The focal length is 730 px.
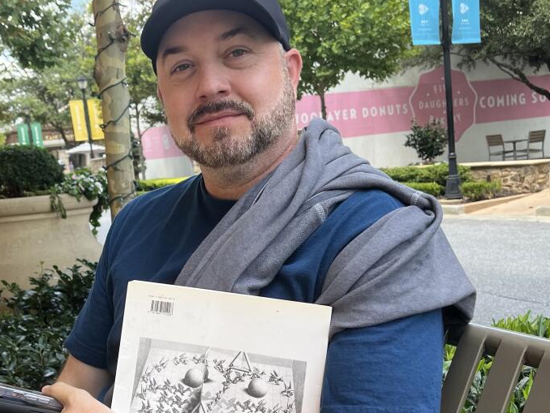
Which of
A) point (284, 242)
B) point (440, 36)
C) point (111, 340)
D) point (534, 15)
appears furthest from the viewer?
point (534, 15)

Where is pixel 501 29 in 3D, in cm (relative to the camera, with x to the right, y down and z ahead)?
(686, -534, 2308)

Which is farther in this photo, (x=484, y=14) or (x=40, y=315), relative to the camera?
(x=484, y=14)

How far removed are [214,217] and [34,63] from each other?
12261mm

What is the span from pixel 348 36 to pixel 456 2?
8.19 metres

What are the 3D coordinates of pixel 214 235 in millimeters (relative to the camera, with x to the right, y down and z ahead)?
(-139, 67, 1655)

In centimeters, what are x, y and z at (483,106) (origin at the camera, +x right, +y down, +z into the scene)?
(800, -380, 2893)

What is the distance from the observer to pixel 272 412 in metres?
1.41

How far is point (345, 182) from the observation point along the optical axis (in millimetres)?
1563

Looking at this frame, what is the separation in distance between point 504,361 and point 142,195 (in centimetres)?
115

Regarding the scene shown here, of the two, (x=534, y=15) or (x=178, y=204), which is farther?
(x=534, y=15)

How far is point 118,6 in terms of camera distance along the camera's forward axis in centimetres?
394

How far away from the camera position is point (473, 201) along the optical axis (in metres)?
15.2

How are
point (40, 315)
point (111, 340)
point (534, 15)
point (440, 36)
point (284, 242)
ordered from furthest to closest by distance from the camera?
point (534, 15)
point (440, 36)
point (40, 315)
point (111, 340)
point (284, 242)

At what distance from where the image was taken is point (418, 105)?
28.4m

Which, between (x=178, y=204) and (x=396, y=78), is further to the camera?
(x=396, y=78)

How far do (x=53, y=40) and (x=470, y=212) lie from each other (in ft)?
27.7

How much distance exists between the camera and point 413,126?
85.5 ft

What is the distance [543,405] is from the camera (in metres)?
1.38

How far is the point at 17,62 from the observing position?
1360 cm

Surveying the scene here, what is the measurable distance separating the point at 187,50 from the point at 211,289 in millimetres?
655

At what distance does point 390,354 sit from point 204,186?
0.76 metres

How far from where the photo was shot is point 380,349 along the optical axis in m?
1.34
